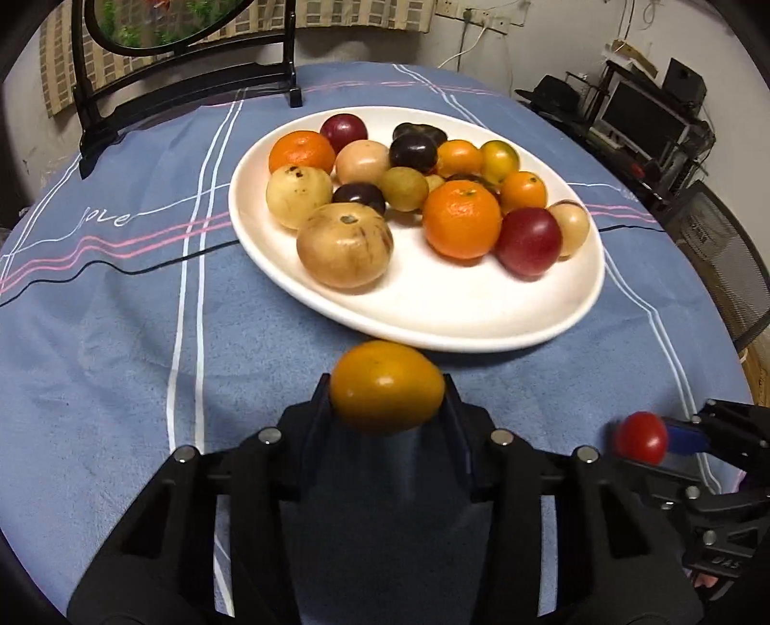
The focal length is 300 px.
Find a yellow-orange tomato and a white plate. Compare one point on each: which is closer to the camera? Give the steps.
Yellow-orange tomato: pixel (386, 387), depth ≈ 9.3 cm
White plate: pixel (481, 322), depth ≈ 14.5 cm
Depths: 9.3 < 14.5
Answer: yellow-orange tomato
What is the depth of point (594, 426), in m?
0.12
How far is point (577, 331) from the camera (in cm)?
15.3
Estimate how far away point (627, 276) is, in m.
0.19
